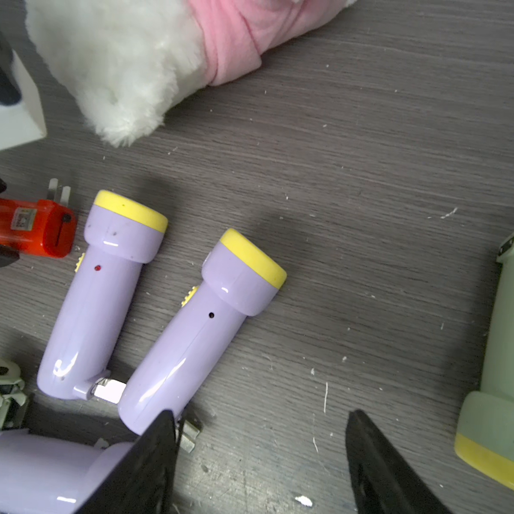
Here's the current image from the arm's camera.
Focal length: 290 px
**Question:** What is the forward (approach-axis) distance from the jaw tips to the pink plush toy?
(A) 9 in
(B) 4 in
**Answer:** B

**Question:** In tool terms, how much left/right and up/down until the tool tip points at the pink plush toy?
(A) right by 3 in, down by 4 in
(B) left by 3 in, down by 4 in
(C) left by 3 in, up by 4 in
(D) right by 3 in, up by 4 in
**Answer:** C

